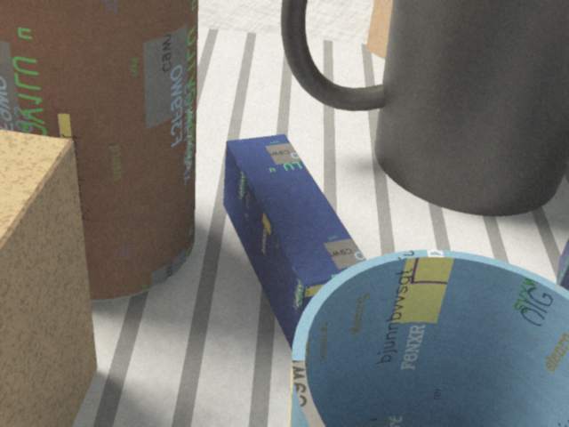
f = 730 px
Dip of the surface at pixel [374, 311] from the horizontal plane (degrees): 86
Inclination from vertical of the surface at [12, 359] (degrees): 0
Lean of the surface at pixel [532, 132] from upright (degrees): 3
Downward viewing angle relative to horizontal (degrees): 38
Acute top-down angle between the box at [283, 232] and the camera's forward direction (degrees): 24
